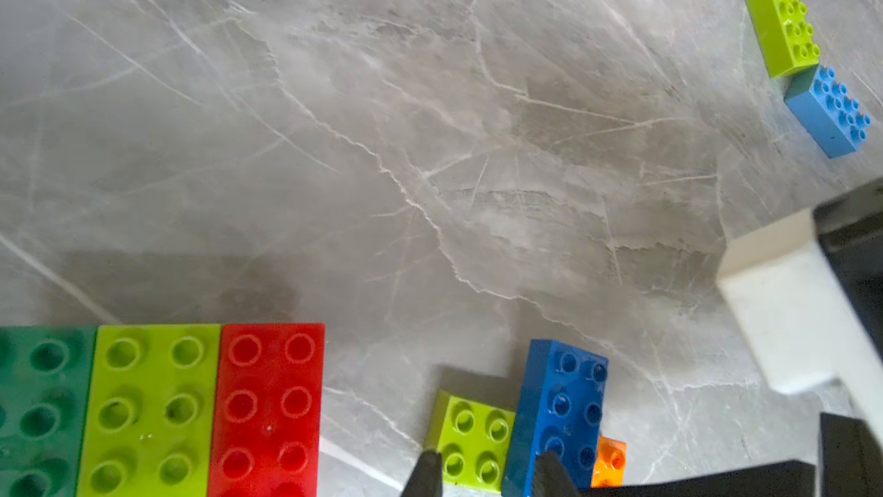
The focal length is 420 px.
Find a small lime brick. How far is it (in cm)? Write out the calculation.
Pixel: (472, 447)
Edge pixels: (428, 432), (508, 451)
Span in pixels = √((508 − 428)² + (451 − 432)²) = 82 px
Actual span ≈ 3.6 cm
Depth = focal length × actual span / span in pixels = 420 × 3.6 / 82 = 18.4 cm
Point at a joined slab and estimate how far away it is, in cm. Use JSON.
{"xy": [145, 447], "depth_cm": 12.4}
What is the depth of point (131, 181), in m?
0.165
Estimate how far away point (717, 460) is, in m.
0.254
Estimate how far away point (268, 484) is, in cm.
13.3
